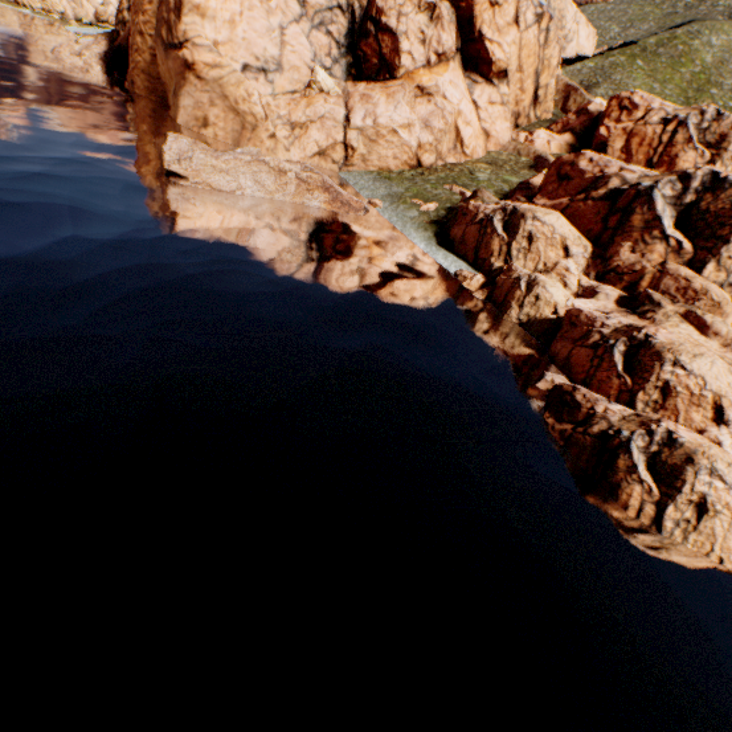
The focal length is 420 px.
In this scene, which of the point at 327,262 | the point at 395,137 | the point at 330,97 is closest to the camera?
the point at 327,262

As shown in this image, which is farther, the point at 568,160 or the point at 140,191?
the point at 568,160

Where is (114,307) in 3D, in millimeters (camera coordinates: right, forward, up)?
(-7738, 13535, 1803)

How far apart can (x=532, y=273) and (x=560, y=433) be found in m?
10.8

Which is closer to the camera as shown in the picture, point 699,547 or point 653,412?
point 699,547

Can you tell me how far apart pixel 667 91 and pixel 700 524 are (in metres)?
74.5

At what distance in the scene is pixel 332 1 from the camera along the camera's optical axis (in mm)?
42612

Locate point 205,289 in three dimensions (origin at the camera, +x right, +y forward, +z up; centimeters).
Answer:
(-584, 1589, 282)

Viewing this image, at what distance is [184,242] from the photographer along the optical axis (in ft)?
60.7

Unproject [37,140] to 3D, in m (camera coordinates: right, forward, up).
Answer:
(-17.49, 23.68, 12.04)

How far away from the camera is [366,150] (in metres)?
38.9

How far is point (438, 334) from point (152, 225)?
43.7 feet

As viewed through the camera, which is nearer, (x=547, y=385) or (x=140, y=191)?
(x=547, y=385)

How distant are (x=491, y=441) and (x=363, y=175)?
32040mm

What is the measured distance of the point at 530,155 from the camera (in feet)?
147

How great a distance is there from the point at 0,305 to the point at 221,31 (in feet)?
118

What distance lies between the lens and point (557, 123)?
167 feet

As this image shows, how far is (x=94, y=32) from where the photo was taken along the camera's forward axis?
67084 mm

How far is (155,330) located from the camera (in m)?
13.2

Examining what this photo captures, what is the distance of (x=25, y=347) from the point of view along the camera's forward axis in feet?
36.7

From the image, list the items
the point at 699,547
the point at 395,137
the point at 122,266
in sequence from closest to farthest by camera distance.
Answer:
the point at 699,547, the point at 122,266, the point at 395,137

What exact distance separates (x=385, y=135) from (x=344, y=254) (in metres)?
22.1

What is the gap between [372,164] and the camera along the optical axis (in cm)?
3907
